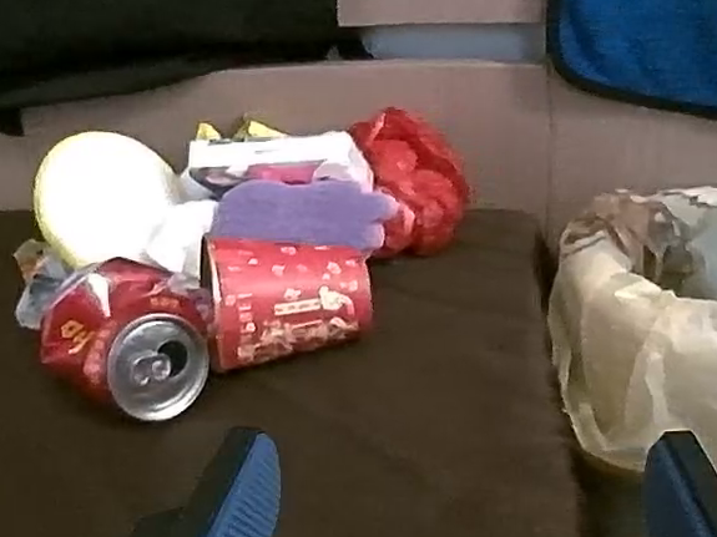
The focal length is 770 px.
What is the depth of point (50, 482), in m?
0.302
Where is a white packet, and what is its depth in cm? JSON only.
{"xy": [276, 152], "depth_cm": 45.2}
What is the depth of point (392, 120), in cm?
51.5
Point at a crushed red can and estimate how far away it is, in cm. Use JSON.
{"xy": [126, 346], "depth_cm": 32.1}
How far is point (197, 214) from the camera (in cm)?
45.8
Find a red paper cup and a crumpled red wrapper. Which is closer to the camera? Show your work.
Red paper cup: pixel (288, 302), depth ≈ 37.1 cm
Crumpled red wrapper: pixel (419, 177), depth ≈ 50.3 cm
Compare the depths: 37.1 < 50.3
Closer to the camera: red paper cup
